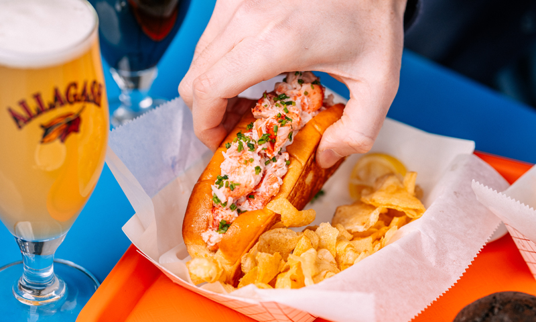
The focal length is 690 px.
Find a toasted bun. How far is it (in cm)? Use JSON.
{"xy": [262, 218], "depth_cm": 39.9}
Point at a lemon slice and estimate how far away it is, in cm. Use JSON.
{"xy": [372, 172], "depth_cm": 49.5}
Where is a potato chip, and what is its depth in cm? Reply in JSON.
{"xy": [394, 197], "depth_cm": 43.7}
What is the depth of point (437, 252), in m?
0.397
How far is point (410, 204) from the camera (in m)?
0.428
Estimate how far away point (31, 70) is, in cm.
28.9
